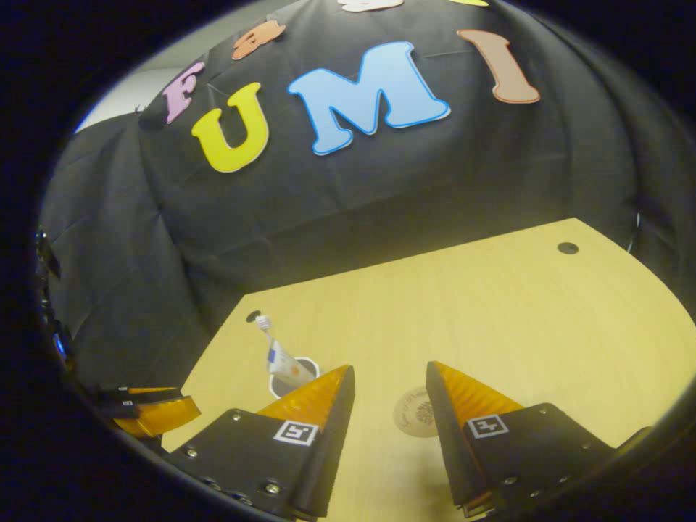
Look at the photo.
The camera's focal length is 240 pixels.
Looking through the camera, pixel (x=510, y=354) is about 25.0 centimeters away.
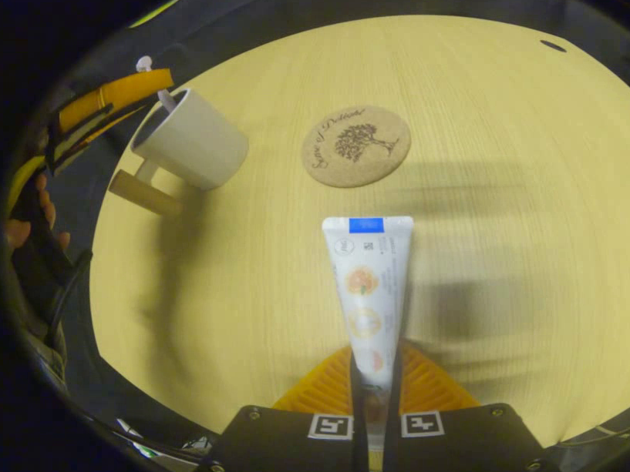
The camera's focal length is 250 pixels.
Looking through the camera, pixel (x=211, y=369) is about 19.2 centimeters away.
